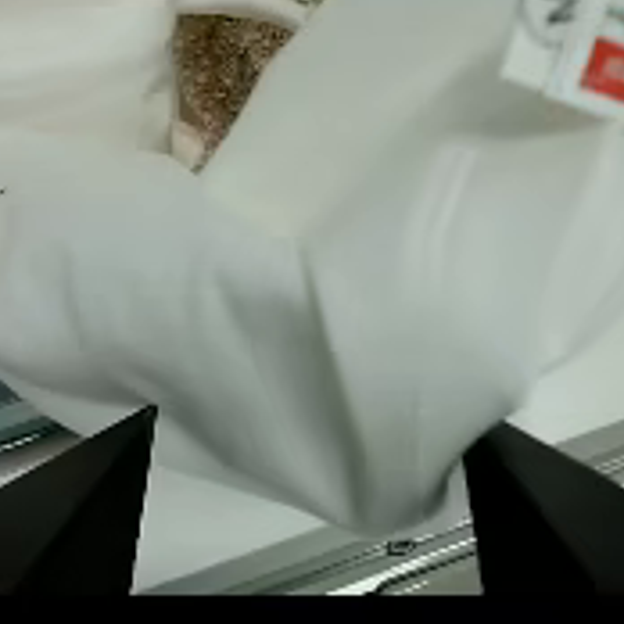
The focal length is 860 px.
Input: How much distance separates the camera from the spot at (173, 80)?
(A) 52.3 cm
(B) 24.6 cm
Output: B
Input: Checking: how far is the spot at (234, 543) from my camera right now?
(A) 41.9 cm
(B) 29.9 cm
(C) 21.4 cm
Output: B
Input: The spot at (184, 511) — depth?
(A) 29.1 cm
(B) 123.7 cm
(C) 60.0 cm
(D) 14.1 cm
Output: A
